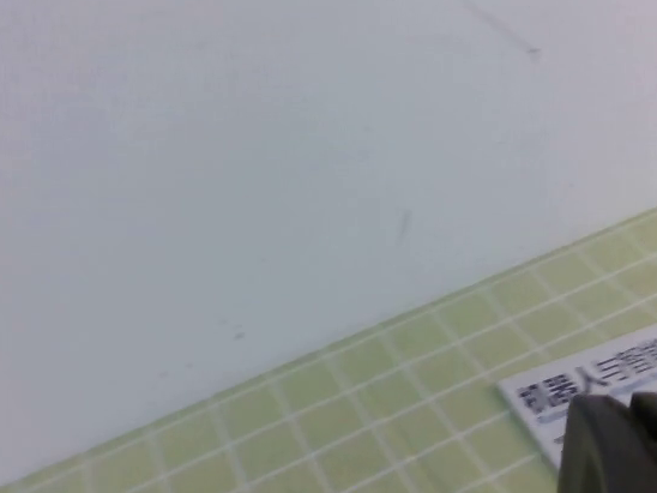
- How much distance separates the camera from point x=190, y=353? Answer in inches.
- around 21.8 inches
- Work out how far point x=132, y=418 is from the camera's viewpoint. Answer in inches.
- around 22.0 inches
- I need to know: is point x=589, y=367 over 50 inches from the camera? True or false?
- false
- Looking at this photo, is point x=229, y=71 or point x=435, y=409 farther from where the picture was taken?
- point x=435, y=409
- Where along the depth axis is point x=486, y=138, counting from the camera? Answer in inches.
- around 22.3 inches
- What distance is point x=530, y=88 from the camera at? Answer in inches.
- around 21.9 inches
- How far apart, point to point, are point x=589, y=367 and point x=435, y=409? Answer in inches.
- around 4.7 inches
